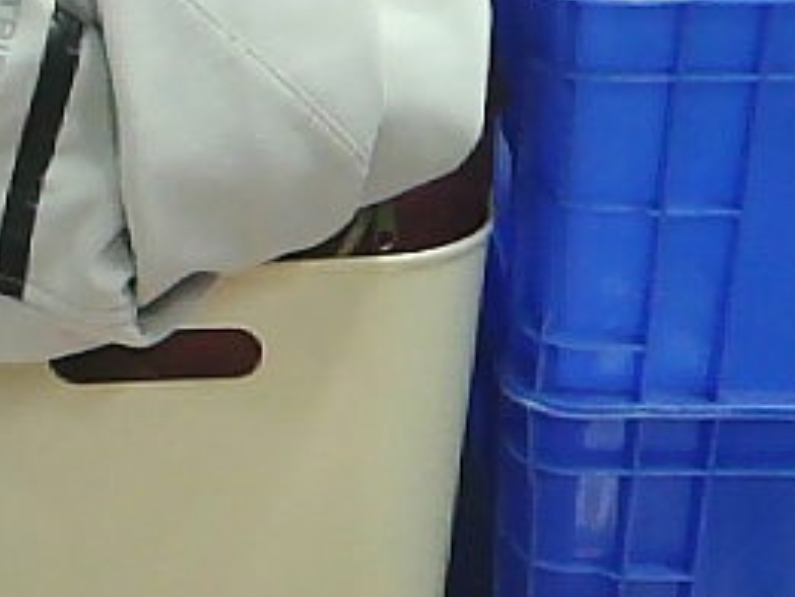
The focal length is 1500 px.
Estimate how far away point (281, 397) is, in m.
0.559
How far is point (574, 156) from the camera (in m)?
0.539
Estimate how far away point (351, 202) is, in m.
0.463
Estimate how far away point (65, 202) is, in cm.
42.4
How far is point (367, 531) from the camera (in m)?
0.588
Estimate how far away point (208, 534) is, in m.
0.584
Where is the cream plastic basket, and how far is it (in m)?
(287, 534), 0.586 m
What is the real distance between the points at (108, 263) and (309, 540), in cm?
19.0
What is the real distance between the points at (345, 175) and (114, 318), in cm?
8.2
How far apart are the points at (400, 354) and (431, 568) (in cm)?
10.4
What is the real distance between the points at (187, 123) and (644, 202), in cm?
19.3
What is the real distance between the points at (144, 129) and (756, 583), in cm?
34.2
